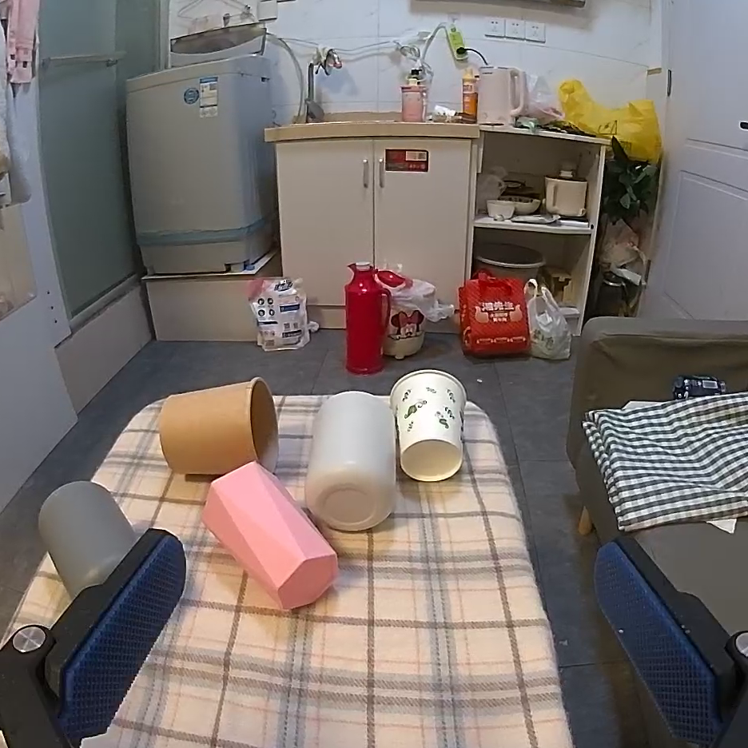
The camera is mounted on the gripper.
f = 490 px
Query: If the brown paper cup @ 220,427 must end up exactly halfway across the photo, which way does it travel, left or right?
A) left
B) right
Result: B
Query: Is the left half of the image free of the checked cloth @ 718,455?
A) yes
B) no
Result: A
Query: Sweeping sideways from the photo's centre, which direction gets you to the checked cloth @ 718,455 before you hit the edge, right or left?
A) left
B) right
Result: B
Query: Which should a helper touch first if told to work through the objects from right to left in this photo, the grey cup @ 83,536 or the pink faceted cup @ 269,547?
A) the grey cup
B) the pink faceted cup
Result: B
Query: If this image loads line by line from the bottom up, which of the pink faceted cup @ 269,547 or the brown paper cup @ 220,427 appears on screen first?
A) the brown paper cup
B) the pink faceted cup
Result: B
